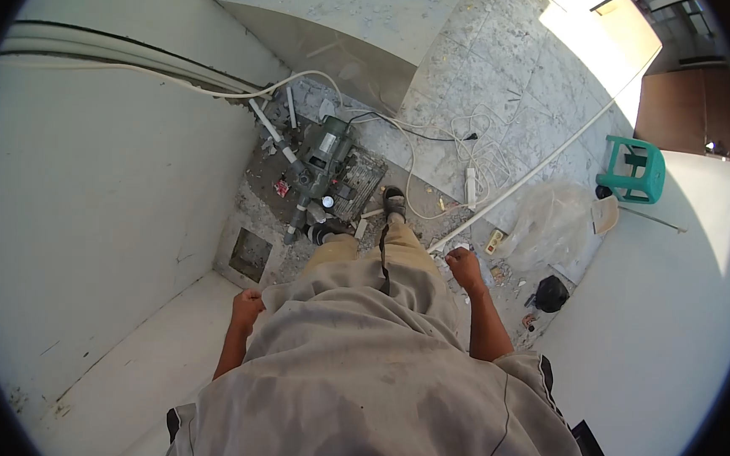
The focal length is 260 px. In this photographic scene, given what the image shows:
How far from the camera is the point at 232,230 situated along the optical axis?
1418mm

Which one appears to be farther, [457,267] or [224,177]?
[224,177]

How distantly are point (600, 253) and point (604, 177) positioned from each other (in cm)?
55.2

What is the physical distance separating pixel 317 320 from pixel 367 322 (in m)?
0.064

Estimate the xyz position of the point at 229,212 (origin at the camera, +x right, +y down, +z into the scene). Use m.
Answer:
(-0.787, -0.086, 1.368)

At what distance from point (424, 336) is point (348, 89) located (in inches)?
47.18

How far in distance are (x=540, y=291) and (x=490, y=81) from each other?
1273 mm

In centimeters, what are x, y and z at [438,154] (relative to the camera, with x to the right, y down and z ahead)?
(37.4, -36.5, 123.7)

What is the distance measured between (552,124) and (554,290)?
100.0 cm

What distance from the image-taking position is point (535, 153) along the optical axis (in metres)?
1.182

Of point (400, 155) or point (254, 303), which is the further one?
point (400, 155)

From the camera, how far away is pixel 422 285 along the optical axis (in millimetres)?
443

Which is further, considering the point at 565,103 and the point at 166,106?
the point at 565,103

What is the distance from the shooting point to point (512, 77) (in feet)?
3.556

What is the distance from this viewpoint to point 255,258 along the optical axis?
1637 millimetres

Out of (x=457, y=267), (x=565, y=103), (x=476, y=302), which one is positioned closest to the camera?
(x=476, y=302)

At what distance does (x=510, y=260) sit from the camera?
4.210 feet

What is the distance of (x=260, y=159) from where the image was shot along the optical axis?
128.9cm

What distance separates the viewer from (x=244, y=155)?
1197 millimetres

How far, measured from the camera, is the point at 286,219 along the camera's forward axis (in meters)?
1.368

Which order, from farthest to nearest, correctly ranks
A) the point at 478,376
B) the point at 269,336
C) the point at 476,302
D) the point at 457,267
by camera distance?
the point at 457,267
the point at 476,302
the point at 269,336
the point at 478,376

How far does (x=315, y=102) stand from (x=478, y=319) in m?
1.198

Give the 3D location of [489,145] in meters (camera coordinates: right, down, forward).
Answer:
(0.651, -0.422, 1.189)
